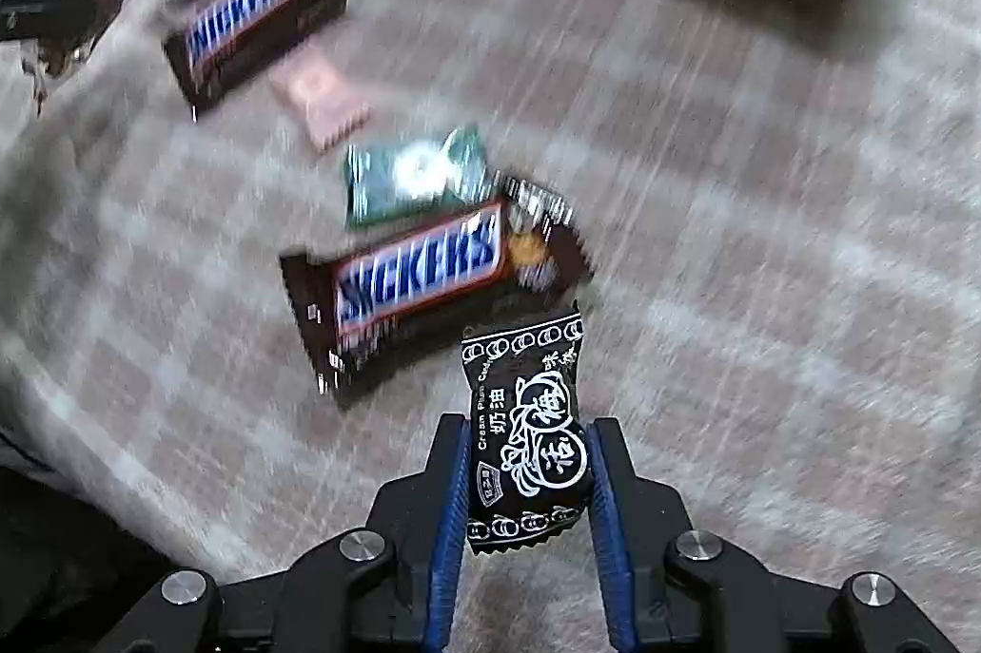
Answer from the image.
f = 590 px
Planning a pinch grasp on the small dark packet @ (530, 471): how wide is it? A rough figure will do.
2 cm.
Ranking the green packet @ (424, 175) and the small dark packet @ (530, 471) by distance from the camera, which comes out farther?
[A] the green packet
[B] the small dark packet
[A] the green packet
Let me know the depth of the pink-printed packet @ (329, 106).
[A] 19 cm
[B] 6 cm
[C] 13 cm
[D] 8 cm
[A] 19 cm
